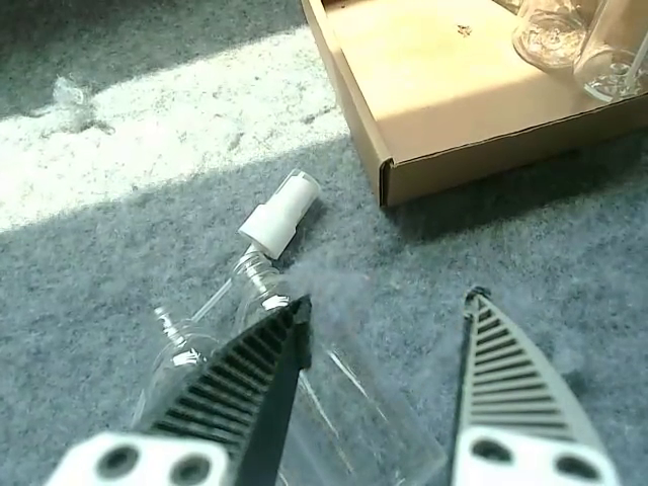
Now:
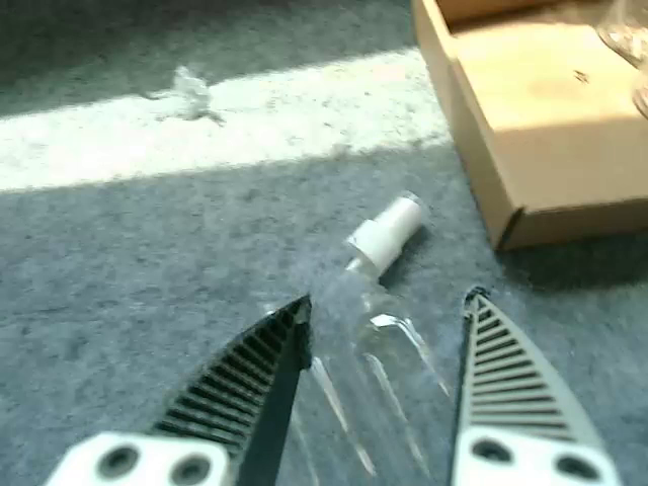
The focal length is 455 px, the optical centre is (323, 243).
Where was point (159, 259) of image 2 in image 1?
[52, 284]
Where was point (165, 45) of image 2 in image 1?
[47, 58]
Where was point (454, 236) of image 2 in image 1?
[350, 206]
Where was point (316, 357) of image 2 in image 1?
hidden
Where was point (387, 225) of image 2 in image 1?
[278, 206]
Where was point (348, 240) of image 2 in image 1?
[240, 228]
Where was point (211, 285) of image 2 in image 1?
[108, 300]
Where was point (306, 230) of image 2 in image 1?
[203, 226]
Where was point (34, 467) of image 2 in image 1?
out of view
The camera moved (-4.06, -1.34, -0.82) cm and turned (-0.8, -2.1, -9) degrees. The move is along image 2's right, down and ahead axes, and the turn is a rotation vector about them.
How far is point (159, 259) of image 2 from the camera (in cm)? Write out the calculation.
Same point in image 1: (52, 284)
Lens distortion: small
Corrected for the turn = (52, 284) rotated by (0.8, 2.1, 9) degrees = (72, 236)
Parallax in x = 72 - 159 = -87 px
Pixels from centre = 72 - 323 = -251 px
Depth = (focal length * move right - pixels from centre * move ahead) / parallax = (455 * (-4.06) - (-251) * (-0.82)) / (-87) = (-1847.3 - 205.82) / (-87) = -2053.12 / (-87) = 23.6 cm
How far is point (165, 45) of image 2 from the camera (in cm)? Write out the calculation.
Same point in image 1: (47, 58)
Lens distortion: small
Corrected for the turn = (47, 58) rotated by (0.8, 2.1, 9) degrees = (100, 15)
Parallax in x = 100 - 165 = -65 px
Pixels from centre = 100 - 323 = -223 px
Depth = (focal length * move right - pixels from centre * move ahead) / parallax = (455 * (-4.06) - (-223) * (-0.82)) / (-65) = (-1847.3 - 182.86) / (-65) = -2030.16 / (-65) = 31.2 cm
